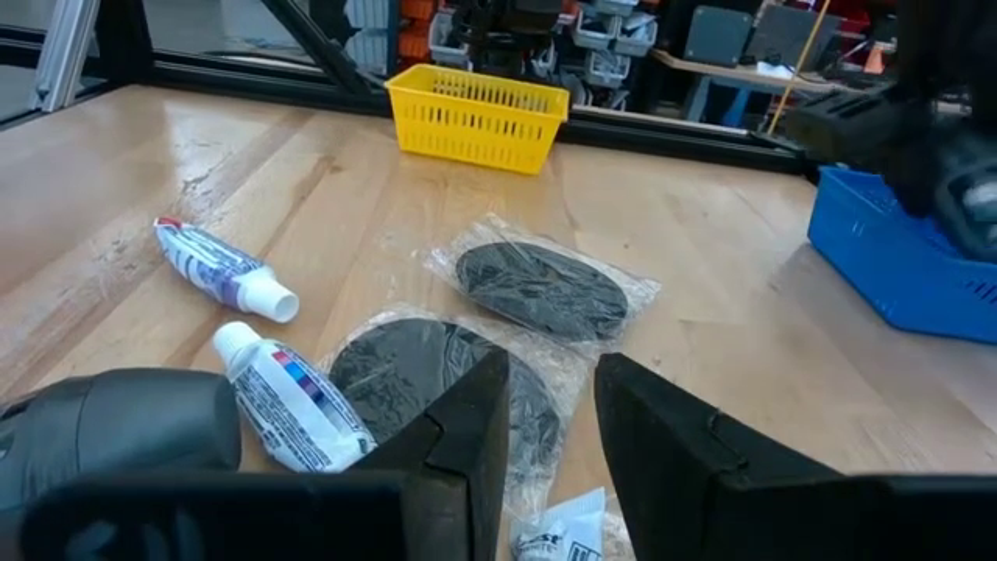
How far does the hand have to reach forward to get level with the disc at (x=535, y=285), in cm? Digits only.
16.7
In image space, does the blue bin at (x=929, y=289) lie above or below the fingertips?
above
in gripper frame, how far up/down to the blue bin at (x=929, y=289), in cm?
4.9 down
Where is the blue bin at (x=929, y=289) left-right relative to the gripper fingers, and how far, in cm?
23.7 to the right
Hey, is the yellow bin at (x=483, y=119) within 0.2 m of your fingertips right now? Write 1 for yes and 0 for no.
0
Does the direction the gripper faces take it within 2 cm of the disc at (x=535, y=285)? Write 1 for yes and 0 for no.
0
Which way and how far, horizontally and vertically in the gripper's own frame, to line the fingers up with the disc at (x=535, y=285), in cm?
0.7 to the right, 4.3 down
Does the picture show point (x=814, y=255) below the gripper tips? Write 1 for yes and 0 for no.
0
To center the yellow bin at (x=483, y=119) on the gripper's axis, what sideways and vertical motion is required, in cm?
2.6 to the left, 3.7 up
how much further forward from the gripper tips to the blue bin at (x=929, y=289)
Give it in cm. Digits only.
17.9
